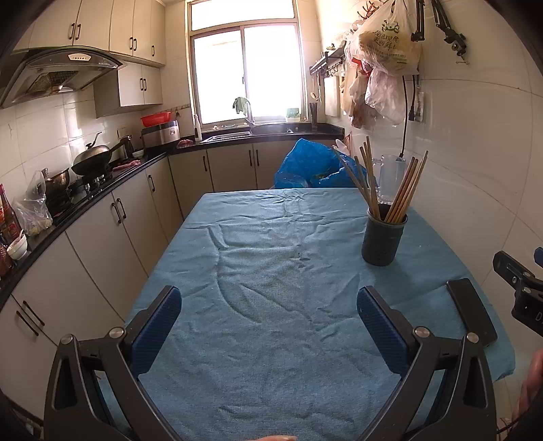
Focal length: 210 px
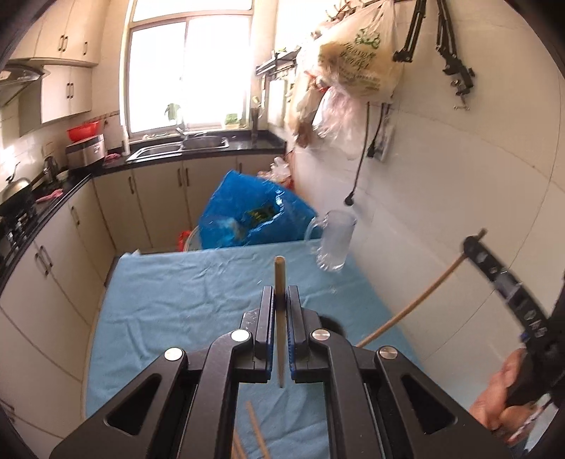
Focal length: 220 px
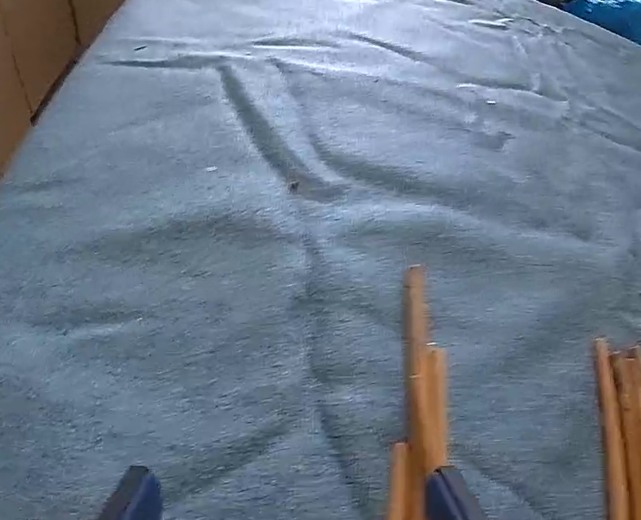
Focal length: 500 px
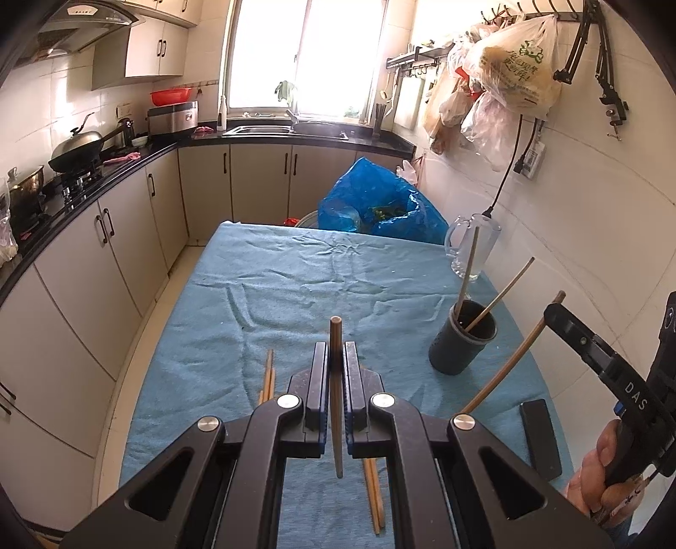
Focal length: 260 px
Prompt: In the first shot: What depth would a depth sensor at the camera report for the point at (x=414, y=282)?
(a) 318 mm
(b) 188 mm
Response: (a)

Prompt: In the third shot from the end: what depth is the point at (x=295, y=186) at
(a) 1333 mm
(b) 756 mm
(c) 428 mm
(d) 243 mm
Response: (a)

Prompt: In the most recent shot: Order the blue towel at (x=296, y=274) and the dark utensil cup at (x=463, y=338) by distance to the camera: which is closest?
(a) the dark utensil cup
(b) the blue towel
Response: (a)

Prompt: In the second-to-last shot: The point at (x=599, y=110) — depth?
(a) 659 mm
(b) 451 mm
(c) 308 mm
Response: (c)

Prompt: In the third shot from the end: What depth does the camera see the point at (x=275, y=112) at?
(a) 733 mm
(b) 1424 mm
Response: (b)

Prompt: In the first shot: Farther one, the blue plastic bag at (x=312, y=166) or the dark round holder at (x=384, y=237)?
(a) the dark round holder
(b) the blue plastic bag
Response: (b)

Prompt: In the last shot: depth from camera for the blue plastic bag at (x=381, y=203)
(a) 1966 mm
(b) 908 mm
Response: (b)

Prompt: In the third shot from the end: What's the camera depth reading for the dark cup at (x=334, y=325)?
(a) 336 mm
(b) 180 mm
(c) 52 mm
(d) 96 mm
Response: (a)

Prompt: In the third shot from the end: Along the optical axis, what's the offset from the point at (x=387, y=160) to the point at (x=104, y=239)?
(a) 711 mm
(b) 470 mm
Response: (a)

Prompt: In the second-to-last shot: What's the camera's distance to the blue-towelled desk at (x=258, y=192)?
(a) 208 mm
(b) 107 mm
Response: (a)

